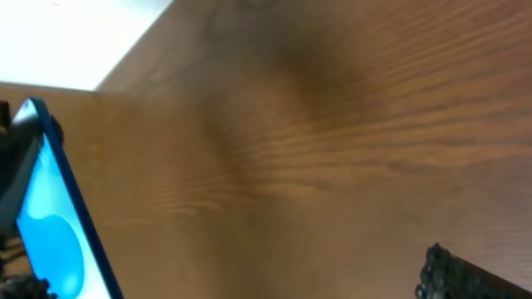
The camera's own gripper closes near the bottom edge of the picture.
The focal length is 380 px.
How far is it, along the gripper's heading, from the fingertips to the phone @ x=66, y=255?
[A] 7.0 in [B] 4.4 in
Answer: [B]
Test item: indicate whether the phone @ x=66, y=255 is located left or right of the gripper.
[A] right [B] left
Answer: [B]
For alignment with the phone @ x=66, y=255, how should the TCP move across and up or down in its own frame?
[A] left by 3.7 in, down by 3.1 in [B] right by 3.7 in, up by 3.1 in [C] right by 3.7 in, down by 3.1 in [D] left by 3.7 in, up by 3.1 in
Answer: [A]
